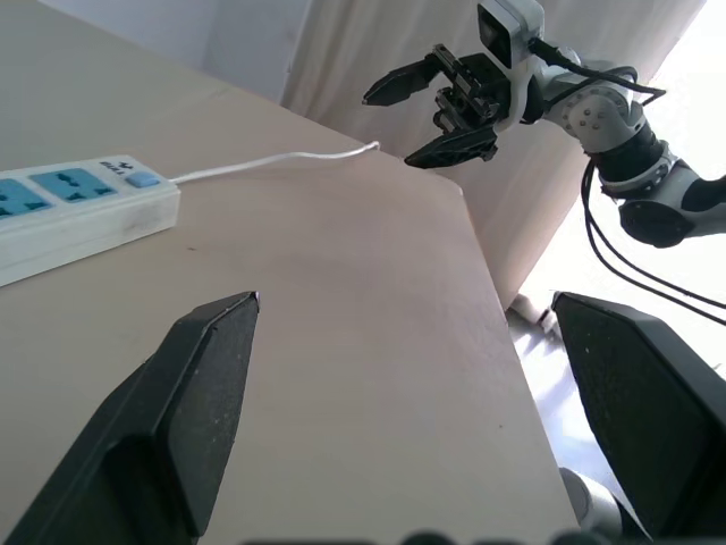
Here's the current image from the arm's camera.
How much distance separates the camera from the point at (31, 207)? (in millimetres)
226 mm
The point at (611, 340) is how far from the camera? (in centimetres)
8.1 cm
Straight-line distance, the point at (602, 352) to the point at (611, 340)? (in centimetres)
0.4 cm
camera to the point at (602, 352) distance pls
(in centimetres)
8.3 cm
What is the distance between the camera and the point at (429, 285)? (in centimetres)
41.9 cm
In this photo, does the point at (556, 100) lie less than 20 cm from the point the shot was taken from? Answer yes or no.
no
